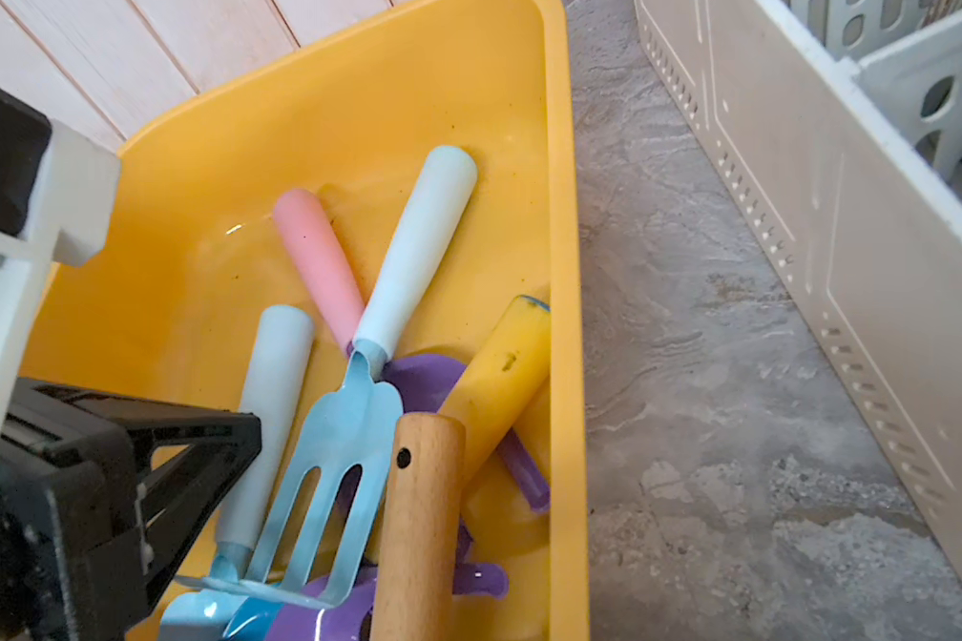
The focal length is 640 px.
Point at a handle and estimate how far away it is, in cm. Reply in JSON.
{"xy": [447, 182], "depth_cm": 28.7}
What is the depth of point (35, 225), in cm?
15.4
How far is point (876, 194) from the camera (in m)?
0.139
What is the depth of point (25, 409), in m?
0.178
